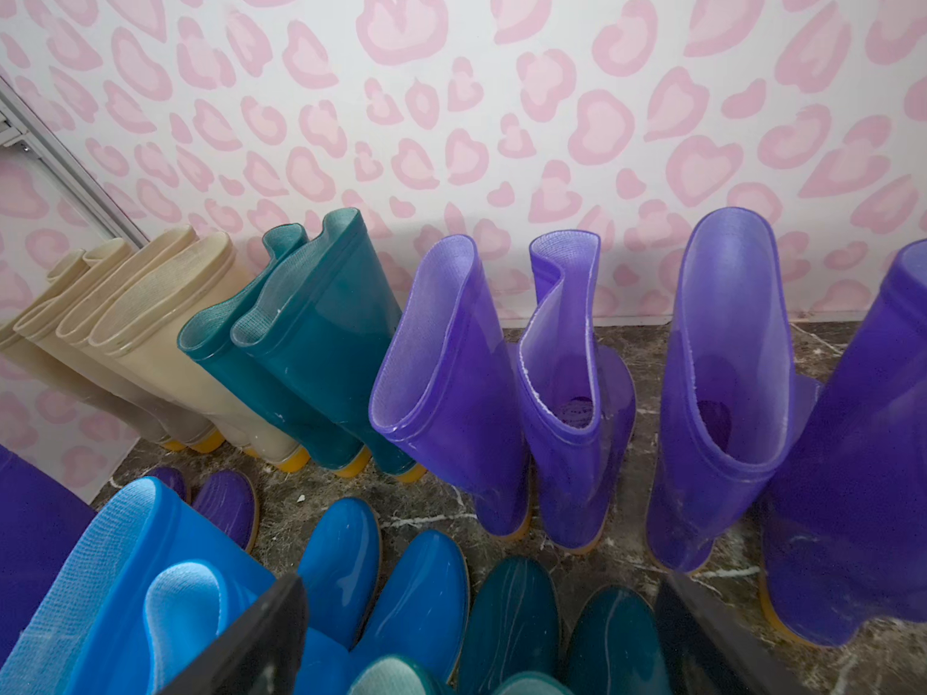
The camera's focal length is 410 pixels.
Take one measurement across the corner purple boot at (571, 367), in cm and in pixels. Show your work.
Real size ≈ 26.1 cm
Edge pixels: (545, 235), (602, 526)
Apparent size = sqrt((602 - 545)^2 + (526 - 235)^2) = 297 px
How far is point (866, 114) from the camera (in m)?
0.39
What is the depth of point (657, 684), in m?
0.32
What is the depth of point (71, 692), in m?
0.17
